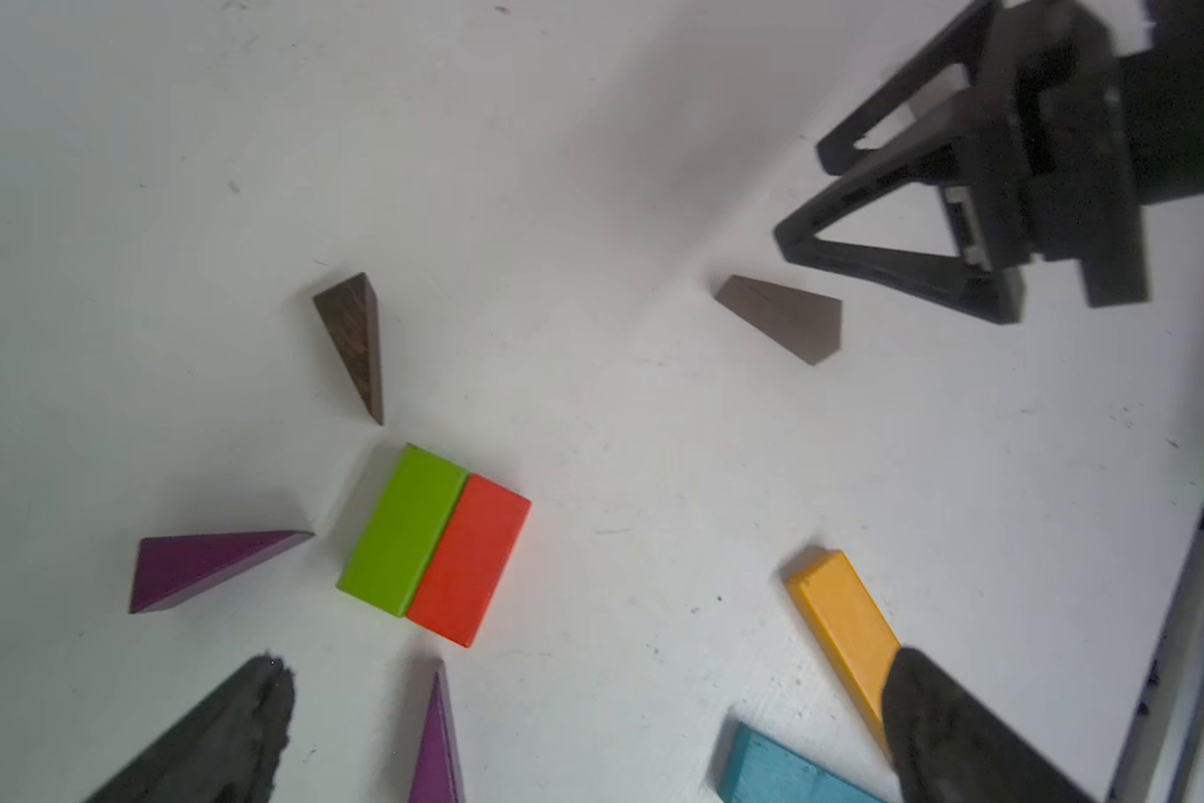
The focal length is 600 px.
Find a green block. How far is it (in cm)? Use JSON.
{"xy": [393, 553], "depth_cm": 24.6}
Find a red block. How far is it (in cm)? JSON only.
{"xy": [482, 531], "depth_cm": 25.3}
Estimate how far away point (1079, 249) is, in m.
0.166
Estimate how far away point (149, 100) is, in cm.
32.5
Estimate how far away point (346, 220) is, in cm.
31.8
